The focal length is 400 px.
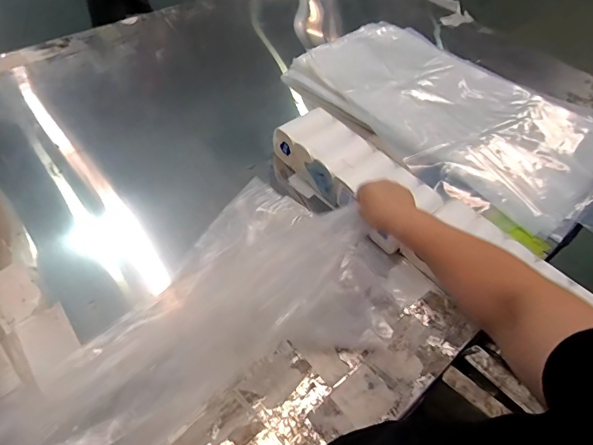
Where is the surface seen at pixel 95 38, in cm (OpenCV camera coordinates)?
(-61.9, -56.8, 122.6)

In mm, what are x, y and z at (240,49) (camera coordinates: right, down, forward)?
(-172, -535, 1220)

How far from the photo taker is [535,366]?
0.415m

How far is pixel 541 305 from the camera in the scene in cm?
41.3

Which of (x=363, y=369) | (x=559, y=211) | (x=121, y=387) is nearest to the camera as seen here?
(x=121, y=387)

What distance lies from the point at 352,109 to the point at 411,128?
16.8 cm

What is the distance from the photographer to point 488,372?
67.0cm

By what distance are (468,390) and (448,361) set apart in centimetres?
5.0

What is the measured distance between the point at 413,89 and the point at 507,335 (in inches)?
33.34

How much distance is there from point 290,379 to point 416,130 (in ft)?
2.140

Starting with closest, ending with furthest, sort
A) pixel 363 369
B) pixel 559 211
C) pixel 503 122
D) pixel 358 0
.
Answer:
pixel 363 369 → pixel 559 211 → pixel 503 122 → pixel 358 0

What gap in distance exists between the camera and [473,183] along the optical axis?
906 mm

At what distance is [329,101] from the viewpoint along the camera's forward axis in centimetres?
109.1

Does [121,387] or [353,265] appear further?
[353,265]

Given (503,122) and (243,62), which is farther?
(243,62)

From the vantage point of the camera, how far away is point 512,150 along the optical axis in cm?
97.3

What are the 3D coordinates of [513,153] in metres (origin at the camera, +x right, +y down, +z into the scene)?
(0.529, -0.170, 0.967)

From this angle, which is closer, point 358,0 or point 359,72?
point 359,72

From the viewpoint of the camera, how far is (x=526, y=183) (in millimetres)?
915

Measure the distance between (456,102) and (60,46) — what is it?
3.831 ft

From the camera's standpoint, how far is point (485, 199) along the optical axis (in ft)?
2.888

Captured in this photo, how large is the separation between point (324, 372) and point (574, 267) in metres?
1.650

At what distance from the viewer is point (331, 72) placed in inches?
47.41
